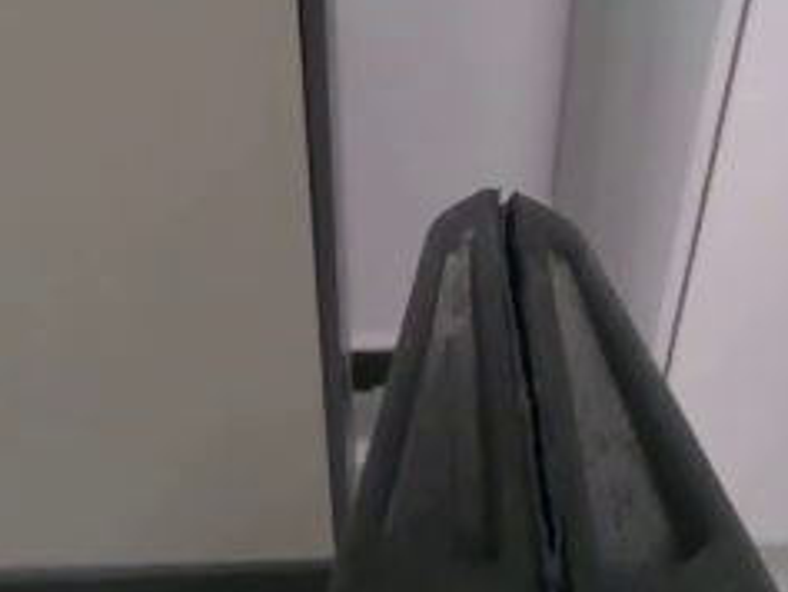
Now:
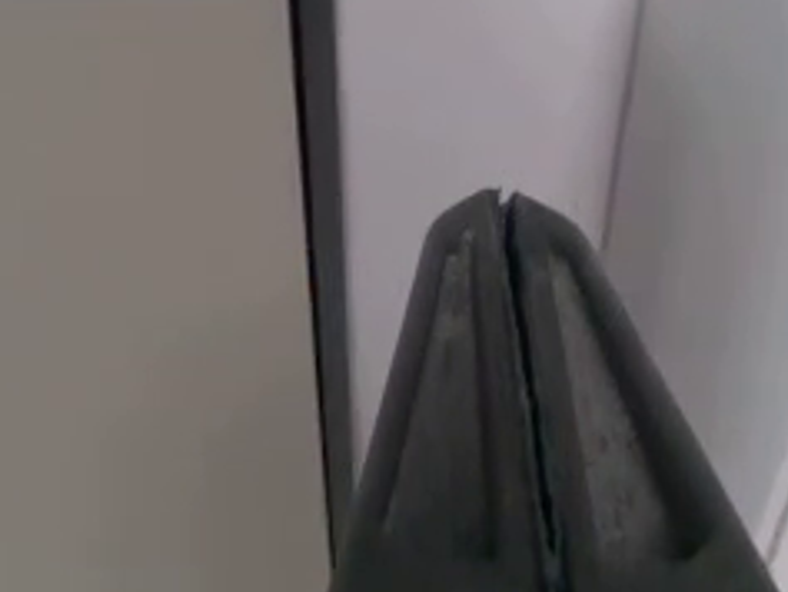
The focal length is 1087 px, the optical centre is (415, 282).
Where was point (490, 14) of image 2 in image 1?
out of view
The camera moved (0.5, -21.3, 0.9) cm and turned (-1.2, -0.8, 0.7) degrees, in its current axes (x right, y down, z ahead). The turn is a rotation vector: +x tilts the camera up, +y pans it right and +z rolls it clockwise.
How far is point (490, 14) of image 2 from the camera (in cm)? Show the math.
Same point in image 1: out of view, so can't triangulate
Depth ≈ 51.0 cm
